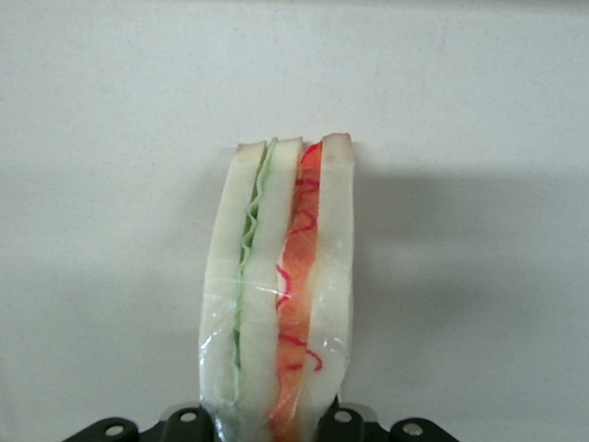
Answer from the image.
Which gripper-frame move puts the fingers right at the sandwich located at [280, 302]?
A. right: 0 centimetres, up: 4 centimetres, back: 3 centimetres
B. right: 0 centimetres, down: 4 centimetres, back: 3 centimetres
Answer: A. right: 0 centimetres, up: 4 centimetres, back: 3 centimetres
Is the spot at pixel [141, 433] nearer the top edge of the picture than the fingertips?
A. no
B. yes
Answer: A. no
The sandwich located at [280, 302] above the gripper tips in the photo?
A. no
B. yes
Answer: B. yes
